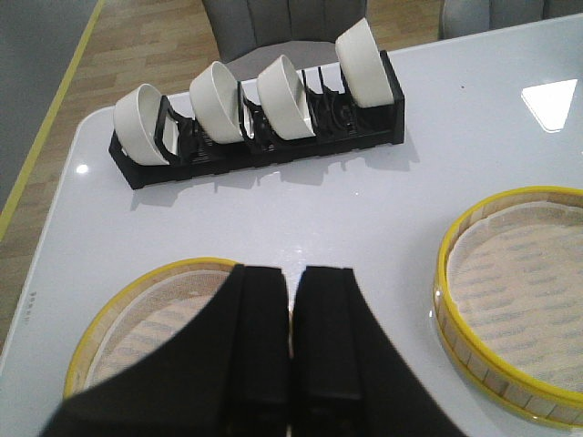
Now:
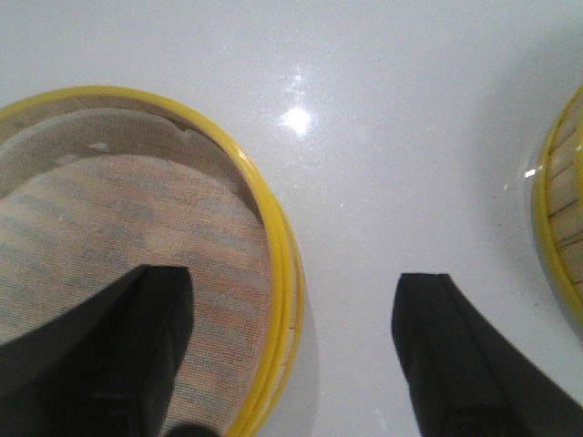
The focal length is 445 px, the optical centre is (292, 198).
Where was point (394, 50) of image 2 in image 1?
[351, 235]
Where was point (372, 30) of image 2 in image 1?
[338, 225]
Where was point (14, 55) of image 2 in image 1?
[138, 248]
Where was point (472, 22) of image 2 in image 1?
[390, 219]
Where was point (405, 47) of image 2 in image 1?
[357, 233]
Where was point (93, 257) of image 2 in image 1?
hidden
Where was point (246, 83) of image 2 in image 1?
[271, 255]
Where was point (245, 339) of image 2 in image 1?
hidden
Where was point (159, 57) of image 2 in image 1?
[222, 245]
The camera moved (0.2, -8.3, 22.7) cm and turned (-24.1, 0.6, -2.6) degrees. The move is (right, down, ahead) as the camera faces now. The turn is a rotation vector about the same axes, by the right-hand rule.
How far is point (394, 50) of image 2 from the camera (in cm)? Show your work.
In image 1: (351, 235)
Lens distortion: small
Corrected for the turn = (351, 235) rotated by (24.1, -0.6, 2.6) degrees = (352, 45)
Parallax in x = 352 − 394 = -42 px
Pixels from centre = 352 − 292 = 60 px
Depth = (focal length × move right − pixels from centre × move ahead) / parallax = (445 × 0.2 − 60 × 22.7) / (-42) = (89 − 1362) / (-42) = -1273 / (-42) = 30.3 cm
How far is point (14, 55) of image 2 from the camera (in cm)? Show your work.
In image 1: (138, 248)
Lens distortion: small
Corrected for the turn = (138, 248) rotated by (24.1, -0.6, 2.6) degrees = (128, 48)
Parallax in x = 128 − 14 = 114 px
Pixels from centre = 128 − 292 = -164 px
Depth = (focal length × move right − pixels from centre × move ahead) / parallax = (445 × 0.2 − (-164) × 22.7) / 114 = (89 − (-3722.8)) / 114 = 3811.8 / 114 = 33.4 cm
